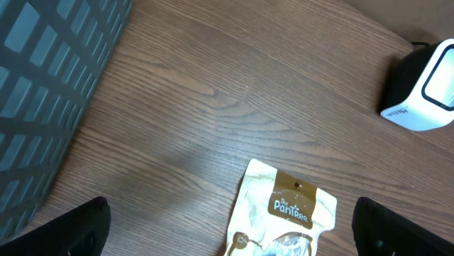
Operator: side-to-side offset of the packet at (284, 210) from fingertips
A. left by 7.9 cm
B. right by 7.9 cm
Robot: B
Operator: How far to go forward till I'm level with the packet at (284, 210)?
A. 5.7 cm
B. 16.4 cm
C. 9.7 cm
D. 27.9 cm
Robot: B
